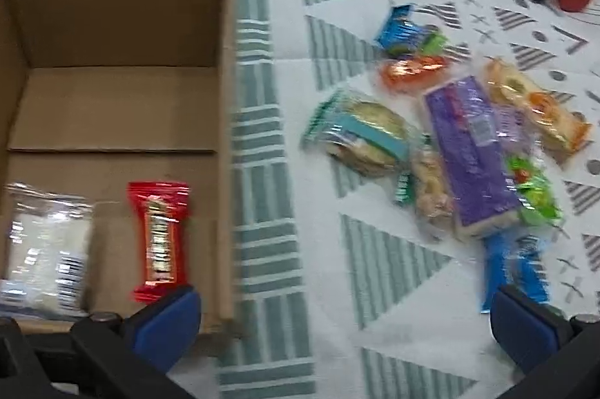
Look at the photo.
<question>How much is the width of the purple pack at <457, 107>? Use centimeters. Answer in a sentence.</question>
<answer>The width of the purple pack at <457, 107> is 4.0 cm.</answer>
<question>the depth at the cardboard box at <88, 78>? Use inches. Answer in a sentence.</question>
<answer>The z-distance from the camera to the cardboard box at <88, 78> is 11.6 in.</answer>
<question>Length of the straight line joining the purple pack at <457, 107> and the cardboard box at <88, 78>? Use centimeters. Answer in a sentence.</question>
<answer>The distance of the purple pack at <457, 107> from the cardboard box at <88, 78> is about 26.0 cm.</answer>
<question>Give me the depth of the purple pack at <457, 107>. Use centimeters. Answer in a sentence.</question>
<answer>In camera coordinates, the purple pack at <457, 107> has a depth of 33.0 cm.</answer>
